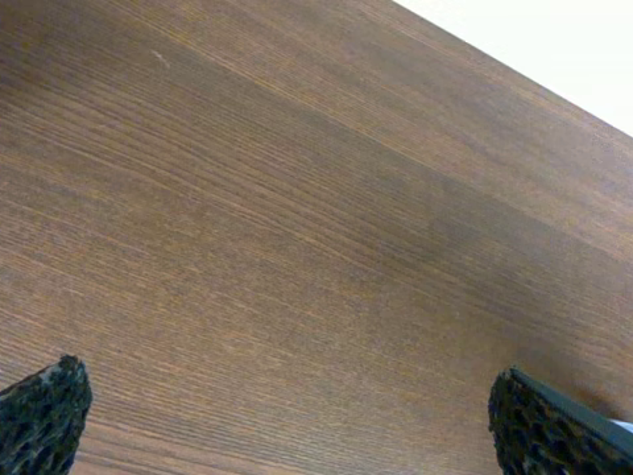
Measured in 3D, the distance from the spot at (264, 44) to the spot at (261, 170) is 10.7 cm.
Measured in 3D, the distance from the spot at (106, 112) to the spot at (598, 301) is 42.5 cm.
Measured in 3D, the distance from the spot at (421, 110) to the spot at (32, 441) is 35.9 cm.
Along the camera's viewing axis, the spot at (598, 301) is 38.5 cm out.
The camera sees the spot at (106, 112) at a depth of 27.4 cm.
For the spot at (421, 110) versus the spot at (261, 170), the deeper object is the spot at (421, 110).
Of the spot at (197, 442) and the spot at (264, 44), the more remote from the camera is the spot at (264, 44).
